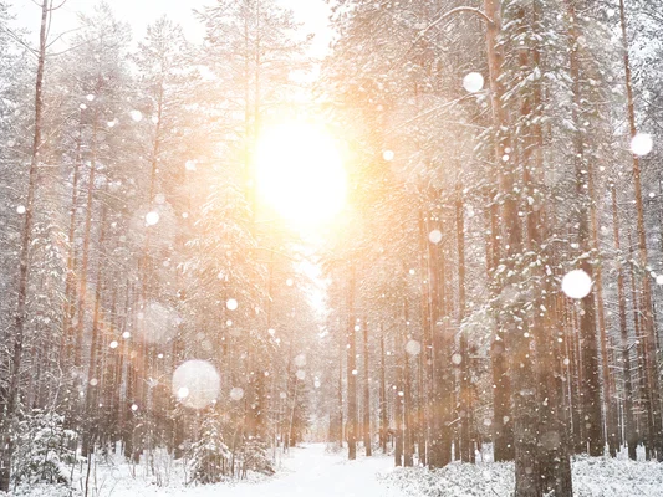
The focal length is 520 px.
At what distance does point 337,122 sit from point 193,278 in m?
7.19

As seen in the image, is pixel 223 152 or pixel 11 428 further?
pixel 223 152

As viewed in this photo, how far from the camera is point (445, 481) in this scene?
12.0 meters

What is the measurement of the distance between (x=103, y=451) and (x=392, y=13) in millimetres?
19557

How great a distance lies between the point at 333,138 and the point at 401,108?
2.29 m

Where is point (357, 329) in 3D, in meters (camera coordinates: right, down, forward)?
(1.86, 5.80, 36.79)

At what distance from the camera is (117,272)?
26865 millimetres

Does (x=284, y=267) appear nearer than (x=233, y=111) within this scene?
No

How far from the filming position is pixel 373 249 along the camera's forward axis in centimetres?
1918

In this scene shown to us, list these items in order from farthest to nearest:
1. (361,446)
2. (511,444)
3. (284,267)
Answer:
(361,446)
(284,267)
(511,444)

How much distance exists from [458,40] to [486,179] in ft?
21.5

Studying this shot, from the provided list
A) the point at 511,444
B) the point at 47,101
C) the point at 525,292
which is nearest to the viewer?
the point at 525,292

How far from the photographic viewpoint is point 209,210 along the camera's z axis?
668 inches

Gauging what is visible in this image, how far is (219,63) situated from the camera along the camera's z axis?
63.6 feet

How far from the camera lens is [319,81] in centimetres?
1664

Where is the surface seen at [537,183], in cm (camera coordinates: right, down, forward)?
(367, -116, 919)

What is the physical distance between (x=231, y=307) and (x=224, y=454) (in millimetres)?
4375

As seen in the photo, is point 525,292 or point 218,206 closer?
point 525,292

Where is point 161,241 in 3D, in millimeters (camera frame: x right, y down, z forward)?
(-8664, -349, 26218)

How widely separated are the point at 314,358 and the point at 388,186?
41920mm

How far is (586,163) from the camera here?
13.5 metres

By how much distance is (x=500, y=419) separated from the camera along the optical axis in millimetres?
15128

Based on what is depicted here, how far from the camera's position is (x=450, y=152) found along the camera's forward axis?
39.9ft
